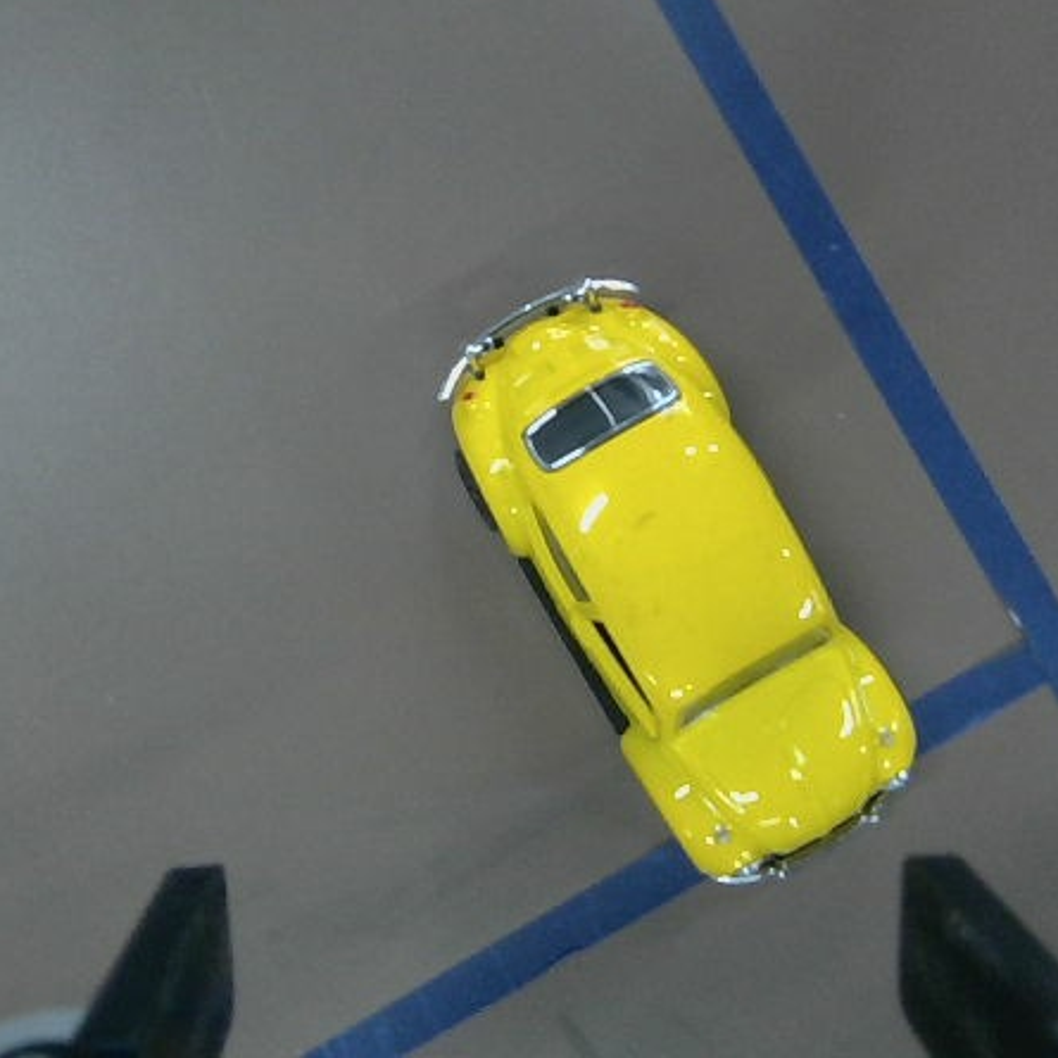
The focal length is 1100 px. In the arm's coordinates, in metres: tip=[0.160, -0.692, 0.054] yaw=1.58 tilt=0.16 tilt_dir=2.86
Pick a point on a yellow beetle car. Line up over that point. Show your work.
Yellow beetle car: at (764, 726)
Spot straight below the gripper: (527, 806)
Offset right in the picture: about 0.038 m
Offset up in the picture: about 0.020 m
Picture right, in the arm's axes = (cos(yaw), sin(yaw)) = (cos(1.58), sin(1.58)) = (-0.009, 1.000)
Picture up, in the arm's axes = (-sin(yaw), cos(yaw)) = (-1.000, -0.009)
Move = offset right * picture right + offset up * picture up = 0.038 * (-0.009, 1.000) + 0.020 * (-1.000, -0.009) = (-0.020, 0.038) m
Target = tip + move = (0.160, -0.692) + (-0.020, 0.038) = (0.140, -0.654) m
Length of the move = sqrt((-0.020)^2 + 0.038^2) = 0.043 m
Lined up to begin with (within 0.02 m)? 0.043 >= 0.02, so no
